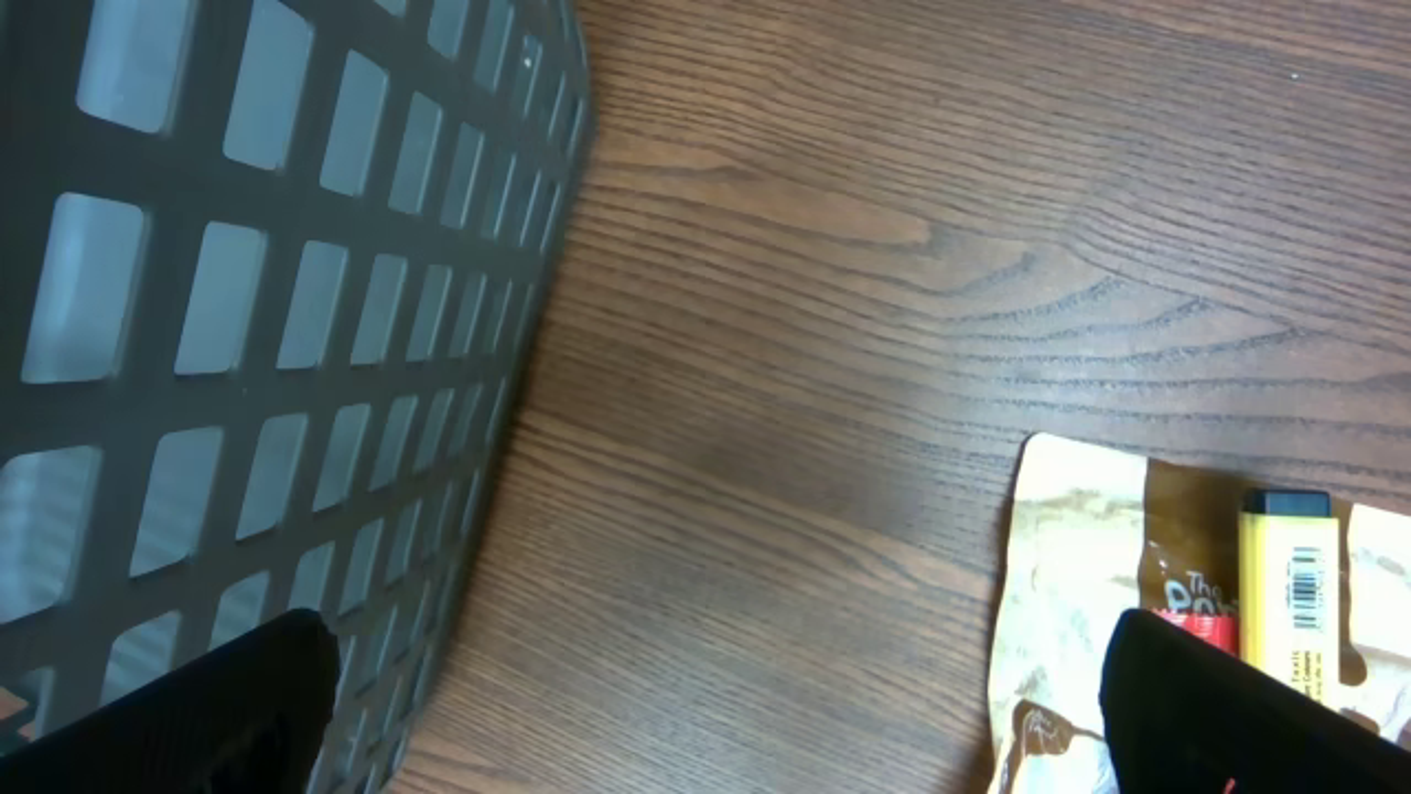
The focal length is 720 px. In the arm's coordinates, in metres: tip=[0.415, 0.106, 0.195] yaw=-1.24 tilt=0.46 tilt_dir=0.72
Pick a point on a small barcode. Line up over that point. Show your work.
Small barcode: pixel (1306, 563)
Going straight down, the gripper lands at: (795, 467)
Offset right in the image ≈ 0.162 m
Offset up in the image ≈ -0.020 m
Image right, in the arm's axes = (cos(yaw), sin(yaw)) = (cos(-1.24), sin(-1.24)) = (0.325, -0.946)
Image up, in the arm's axes = (-sin(yaw), cos(yaw)) = (0.946, 0.325)
Move = offset right * image right + offset up * image up = 0.162 * (0.325, -0.946) + (-0.020) * (0.946, 0.325) = (0.034, -0.160) m
Goal = tip + move = (0.415, 0.106) + (0.034, -0.160) = (0.449, -0.054) m
Distance to move = sqrt(0.034^2 + (-0.160)^2) = 0.164 m
Lined up before the move (within 0.02 m)? 0.164 >= 0.02, so no
